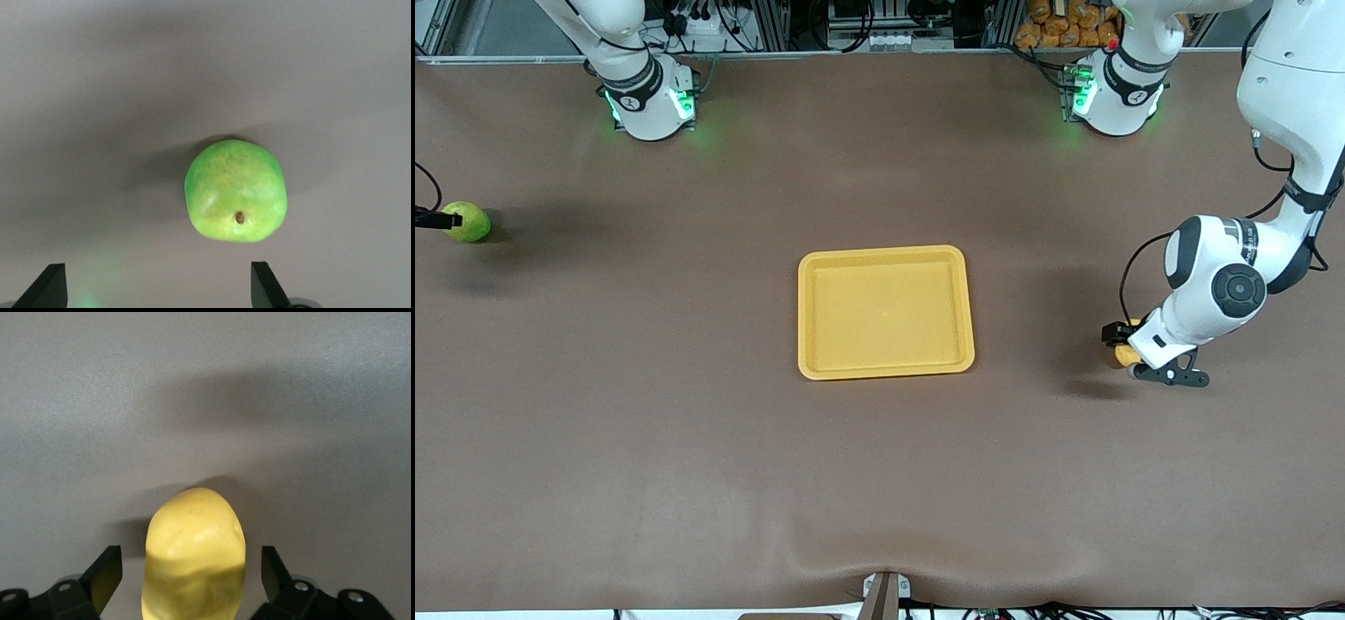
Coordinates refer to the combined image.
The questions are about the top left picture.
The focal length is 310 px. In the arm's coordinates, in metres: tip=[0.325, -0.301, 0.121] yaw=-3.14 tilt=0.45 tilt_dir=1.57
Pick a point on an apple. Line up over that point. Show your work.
Apple: at (236, 191)
Where the gripper would land: (165, 143)
Gap right in the image ≈ 0.051 m
Gap up in the image ≈ 0.000 m
Image right, in the arm's axes = (cos(yaw), sin(yaw)) = (cos(-3.14), sin(-3.14)) = (-1.000, -0.002)
Image up, in the arm's axes = (-sin(yaw), cos(yaw)) = (0.002, -1.000)
Move = gap right × image right + gap up × image up = 0.051 × (-1.000, -0.002) + 0.000 × (0.002, -1.000) = (-0.051, 0.000) m
Goal = tip + move = (0.325, -0.301) + (-0.051, 0.000) = (0.274, -0.301) m
Length of the move = √((-0.051)² + 0.000²) = 0.051 m
Lined up already (within 0.02 m)? 0.051 ≥ 0.02, so no
